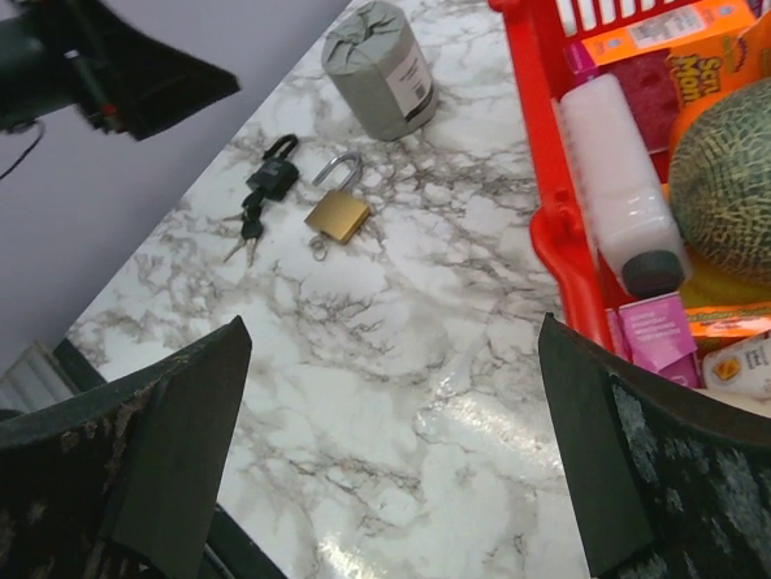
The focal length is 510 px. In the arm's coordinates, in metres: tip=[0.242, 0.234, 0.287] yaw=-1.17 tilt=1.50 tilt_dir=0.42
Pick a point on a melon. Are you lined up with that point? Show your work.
Melon: at (749, 161)
Spot straight below the gripper: (547, 509)
Error right in the image ≈ 0.150 m
Error up in the image ≈ 0.121 m
Image right, in the arm's axes = (cos(yaw), sin(yaw)) = (cos(-1.17), sin(-1.17)) = (0.390, -0.921)
Image up, in the arm's axes = (-sin(yaw), cos(yaw)) = (0.921, 0.390)
Move = error right × image right + error up × image up = 0.150 × (0.390, -0.921) + 0.121 × (0.921, 0.390) = (0.170, -0.091) m
New position = tip + move = (0.242, 0.234) + (0.170, -0.091) = (0.412, 0.143) m
Distance to move = √(0.170² + (-0.091)²) = 0.193 m
Lined up (within 0.02 m)? 0.193 ≥ 0.02, so no
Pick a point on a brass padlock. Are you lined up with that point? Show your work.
Brass padlock: at (338, 214)
Spot straight below the gripper: (547, 509)
Error right in the image ≈ -0.174 m
Error up in the image ≈ 0.312 m
Image right, in the arm's axes = (cos(yaw), sin(yaw)) = (cos(-1.17), sin(-1.17)) = (0.390, -0.921)
Image up, in the arm's axes = (-sin(yaw), cos(yaw)) = (0.921, 0.390)
Move = error right × image right + error up × image up = -0.174 × (0.390, -0.921) + 0.312 × (0.921, 0.390) = (0.219, 0.282) m
New position = tip + move = (0.242, 0.234) + (0.219, 0.282) = (0.461, 0.516) m
Distance to move = √(0.219² + 0.282²) = 0.357 m
Lined up (within 0.02 m)? 0.357 ≥ 0.02, so no
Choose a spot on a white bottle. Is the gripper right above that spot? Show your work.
White bottle: at (633, 227)
Spot straight below the gripper: (547, 509)
Error right in the image ≈ 0.094 m
Error up in the image ≈ 0.131 m
Image right, in the arm's axes = (cos(yaw), sin(yaw)) = (cos(-1.17), sin(-1.17)) = (0.390, -0.921)
Image up, in the arm's axes = (-sin(yaw), cos(yaw)) = (0.921, 0.390)
Move = error right × image right + error up × image up = 0.094 × (0.390, -0.921) + 0.131 × (0.921, 0.390) = (0.157, -0.035) m
New position = tip + move = (0.242, 0.234) + (0.157, -0.035) = (0.399, 0.199) m
Distance to move = √(0.157² + (-0.035)²) = 0.161 m
Lined up (within 0.02 m)? 0.161 ≥ 0.02, so no
